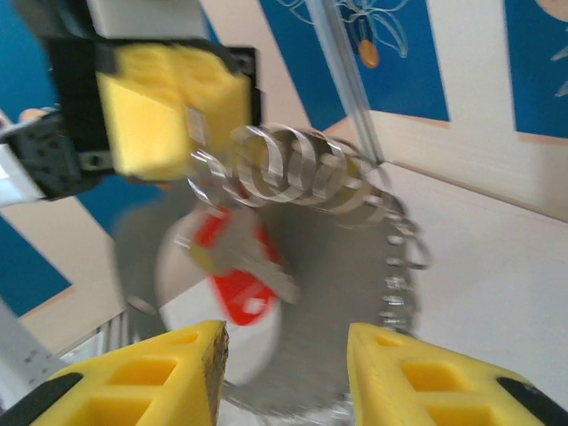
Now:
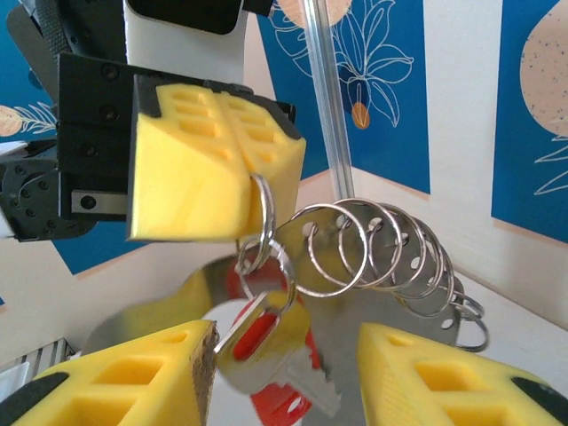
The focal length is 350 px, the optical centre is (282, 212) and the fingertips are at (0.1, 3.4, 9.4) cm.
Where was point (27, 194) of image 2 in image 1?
[40, 153]
